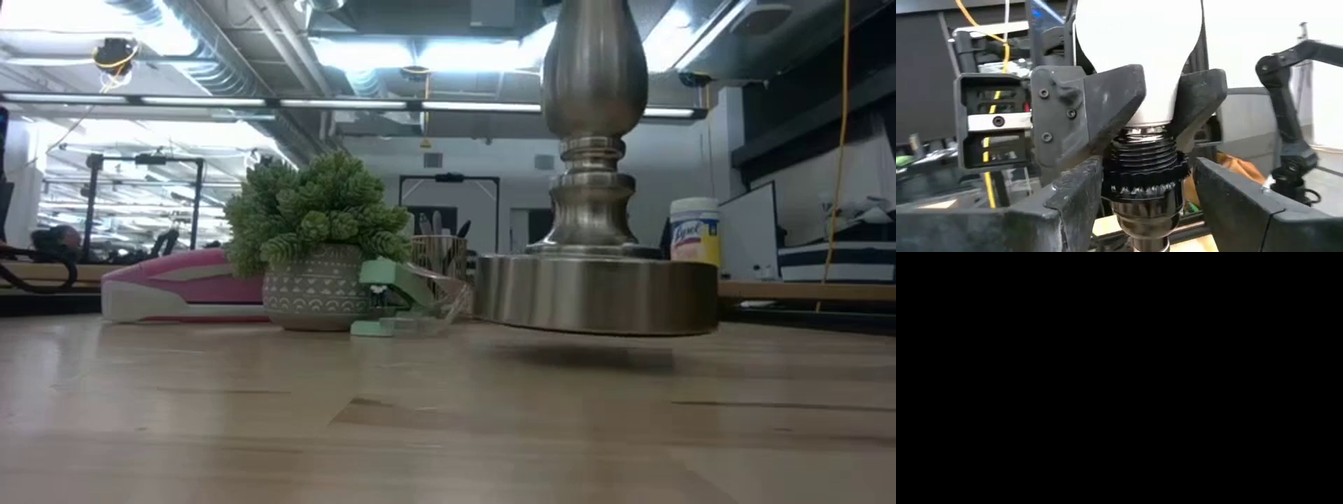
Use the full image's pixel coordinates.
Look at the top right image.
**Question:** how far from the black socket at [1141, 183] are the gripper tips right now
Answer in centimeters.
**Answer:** 0.8 centimeters

